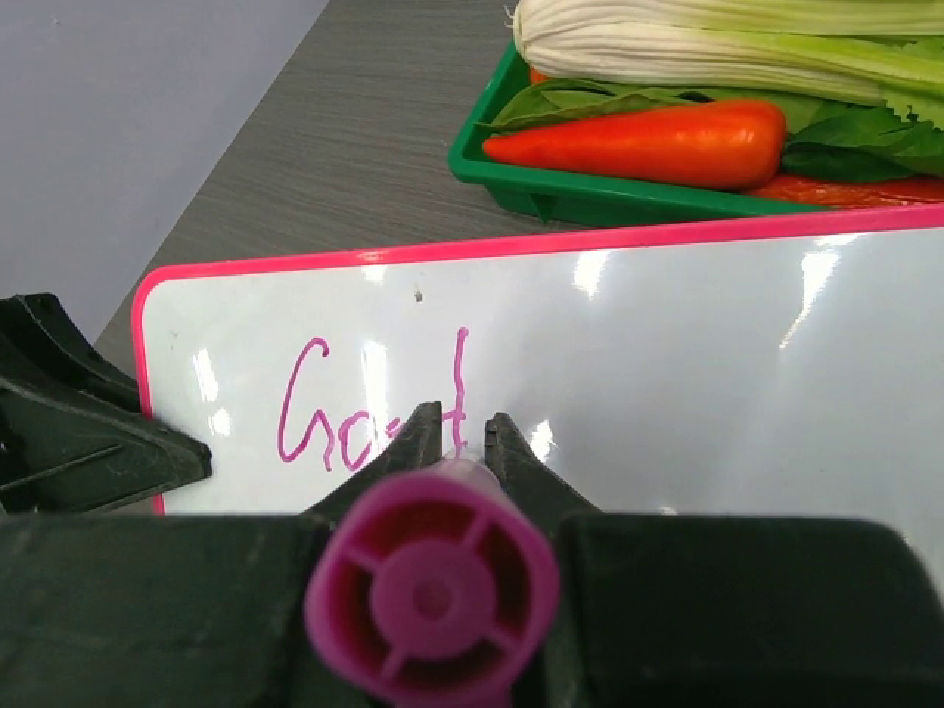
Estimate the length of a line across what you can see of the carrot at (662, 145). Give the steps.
Physical size ≈ 17.3 cm
Opposite edges: (483, 145), (782, 145)
Apparent size = 782 - 483 = 299 px
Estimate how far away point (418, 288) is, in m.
0.19
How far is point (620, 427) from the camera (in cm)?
16.9
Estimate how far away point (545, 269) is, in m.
0.17
